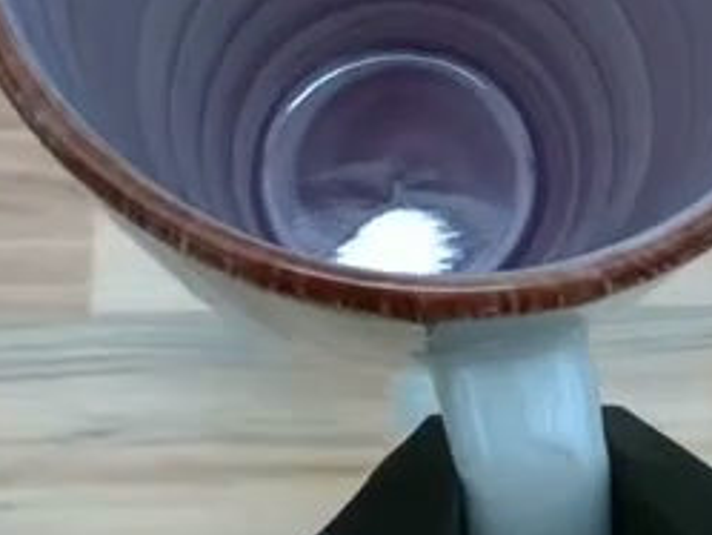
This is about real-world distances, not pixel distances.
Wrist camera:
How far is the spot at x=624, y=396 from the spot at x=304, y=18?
11.6 cm
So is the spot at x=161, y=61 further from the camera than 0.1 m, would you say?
yes
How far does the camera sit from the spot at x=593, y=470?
8.9 cm
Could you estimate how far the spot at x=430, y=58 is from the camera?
17.5 cm
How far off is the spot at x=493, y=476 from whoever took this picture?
8.9 cm
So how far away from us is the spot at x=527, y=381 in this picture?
9.1 cm
